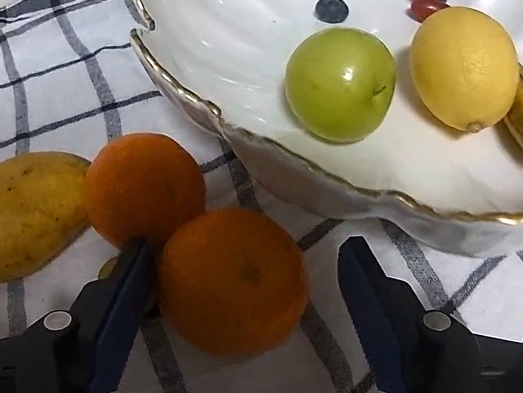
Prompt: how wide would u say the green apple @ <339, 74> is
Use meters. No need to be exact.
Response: around 0.05 m

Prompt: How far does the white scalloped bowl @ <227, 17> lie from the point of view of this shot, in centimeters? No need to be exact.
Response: around 22 cm

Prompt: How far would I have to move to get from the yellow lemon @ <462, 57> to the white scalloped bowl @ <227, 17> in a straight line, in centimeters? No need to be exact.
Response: around 13 cm

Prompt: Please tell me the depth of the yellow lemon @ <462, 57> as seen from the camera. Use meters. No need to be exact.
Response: around 0.15 m

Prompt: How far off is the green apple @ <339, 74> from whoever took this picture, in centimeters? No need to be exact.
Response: around 15 cm

